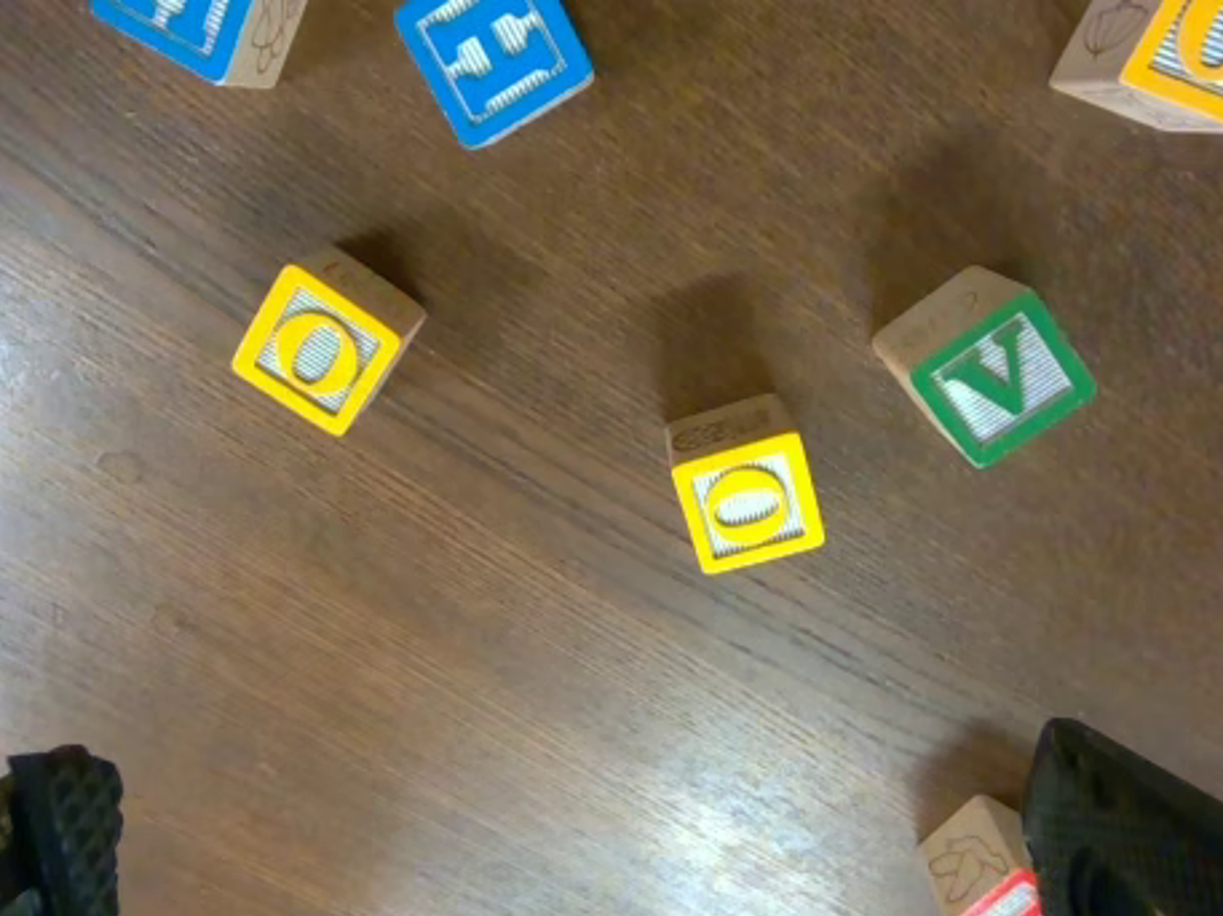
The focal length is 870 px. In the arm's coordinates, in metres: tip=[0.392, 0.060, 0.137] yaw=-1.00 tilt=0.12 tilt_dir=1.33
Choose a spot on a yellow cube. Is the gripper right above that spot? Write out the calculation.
Yellow cube: at (737, 451)
Going straight down, the gripper lands at: (585, 412)
Error right in the image ≈ 0.035 m
Error up in the image ≈ 0.001 m
Image right, in the arm's axes = (cos(yaw), sin(yaw)) = (cos(-1.00), sin(-1.00)) = (0.540, -0.841)
Image up, in the arm's axes = (-sin(yaw), cos(yaw)) = (0.841, 0.540)
Move = error right · image right + error up · image up = 0.035 · (0.540, -0.841) + 0.001 · (0.841, 0.540) = (0.020, -0.029) m
New position = tip + move = (0.392, 0.060) + (0.020, -0.029) = (0.412, 0.031) m
Distance to move = √(0.020² + (-0.029)²) = 0.035 m
Lined up (within 0.02 m)? 0.035 ≥ 0.02, so no
